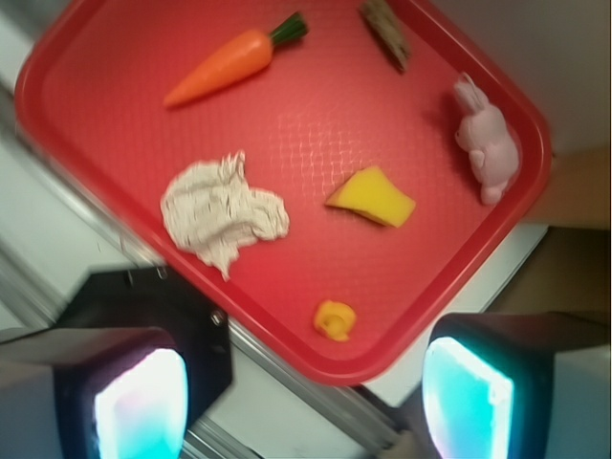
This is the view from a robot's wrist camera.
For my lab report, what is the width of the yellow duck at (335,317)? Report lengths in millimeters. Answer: The yellow duck at (335,317): about 32 millimeters.
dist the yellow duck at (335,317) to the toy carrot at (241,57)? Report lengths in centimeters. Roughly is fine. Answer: Roughly 22 centimeters.
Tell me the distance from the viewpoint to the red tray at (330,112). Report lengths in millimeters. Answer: I'd estimate 268 millimeters.
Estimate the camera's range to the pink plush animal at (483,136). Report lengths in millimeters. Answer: Around 248 millimeters.
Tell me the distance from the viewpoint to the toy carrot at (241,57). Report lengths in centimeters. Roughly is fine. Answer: The camera is 25 centimeters from the toy carrot at (241,57).
